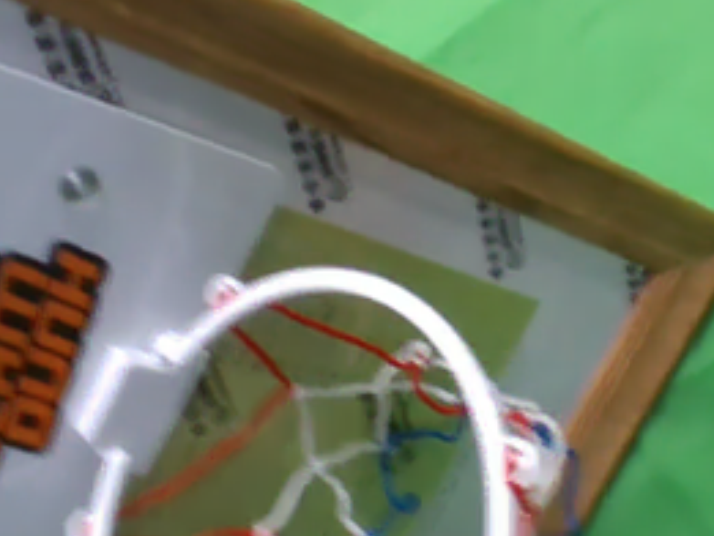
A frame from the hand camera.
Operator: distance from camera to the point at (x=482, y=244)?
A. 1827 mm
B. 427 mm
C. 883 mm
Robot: B.
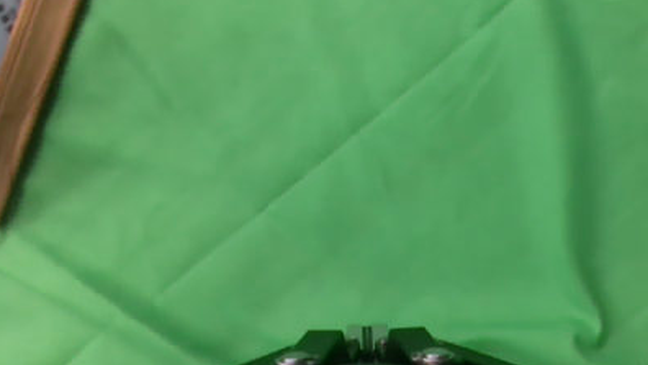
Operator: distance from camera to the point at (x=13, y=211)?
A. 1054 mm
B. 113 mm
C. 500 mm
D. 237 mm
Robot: C.
